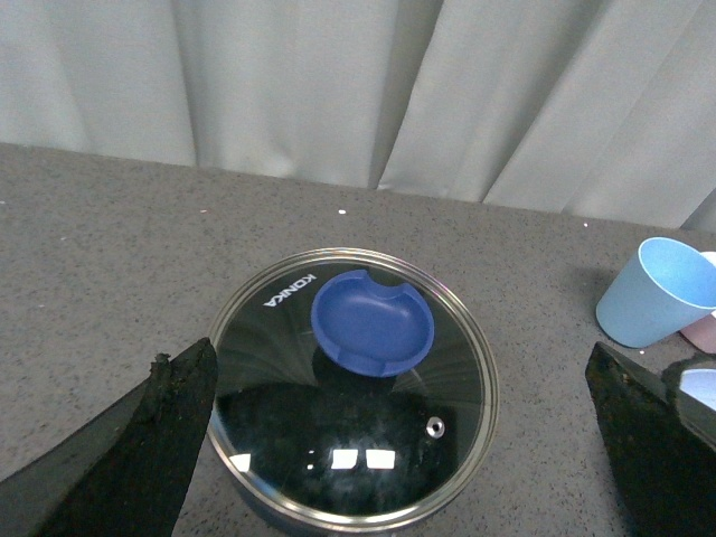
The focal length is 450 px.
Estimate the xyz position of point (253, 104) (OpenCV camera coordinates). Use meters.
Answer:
(-0.100, -0.165, 0.429)

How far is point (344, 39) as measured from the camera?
36.8 centimetres

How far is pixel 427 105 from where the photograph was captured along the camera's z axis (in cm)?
41.1

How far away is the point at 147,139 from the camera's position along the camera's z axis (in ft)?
1.47

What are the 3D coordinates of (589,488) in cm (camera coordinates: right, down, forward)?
(16.9, 15.6, 32.4)

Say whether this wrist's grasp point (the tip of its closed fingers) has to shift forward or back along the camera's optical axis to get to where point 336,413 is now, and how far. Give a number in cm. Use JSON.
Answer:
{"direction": "forward", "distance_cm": 13.0}

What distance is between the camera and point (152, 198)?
43.6cm

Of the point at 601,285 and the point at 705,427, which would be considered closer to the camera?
the point at 705,427

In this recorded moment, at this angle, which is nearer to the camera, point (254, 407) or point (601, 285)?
point (254, 407)

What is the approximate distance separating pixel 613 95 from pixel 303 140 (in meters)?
0.29

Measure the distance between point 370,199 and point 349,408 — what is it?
0.30m

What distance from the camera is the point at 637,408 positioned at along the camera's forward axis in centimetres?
8.2

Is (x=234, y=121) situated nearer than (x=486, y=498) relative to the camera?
No

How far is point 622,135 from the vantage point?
46.1 cm

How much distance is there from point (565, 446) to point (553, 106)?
0.980 ft

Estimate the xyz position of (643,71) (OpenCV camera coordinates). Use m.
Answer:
(0.250, -0.179, 0.385)

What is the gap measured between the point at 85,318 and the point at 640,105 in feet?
1.76

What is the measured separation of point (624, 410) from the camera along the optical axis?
3.37 inches

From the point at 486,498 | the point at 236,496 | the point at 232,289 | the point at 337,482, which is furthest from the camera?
the point at 232,289

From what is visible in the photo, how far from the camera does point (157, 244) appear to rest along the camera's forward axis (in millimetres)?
400

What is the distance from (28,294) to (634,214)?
0.64 metres

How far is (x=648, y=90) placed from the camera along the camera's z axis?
42.3 centimetres

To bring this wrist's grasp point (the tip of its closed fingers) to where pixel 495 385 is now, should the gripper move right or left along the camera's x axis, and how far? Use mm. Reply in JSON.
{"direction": "right", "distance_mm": 69}

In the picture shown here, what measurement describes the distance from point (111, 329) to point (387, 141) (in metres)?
0.31

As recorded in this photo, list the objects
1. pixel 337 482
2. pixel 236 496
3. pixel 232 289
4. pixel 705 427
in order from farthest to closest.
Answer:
pixel 232 289, pixel 236 496, pixel 337 482, pixel 705 427

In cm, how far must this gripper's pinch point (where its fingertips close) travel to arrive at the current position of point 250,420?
14.8

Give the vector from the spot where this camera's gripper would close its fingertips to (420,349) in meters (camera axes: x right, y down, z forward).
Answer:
(0.020, 0.017, 0.112)
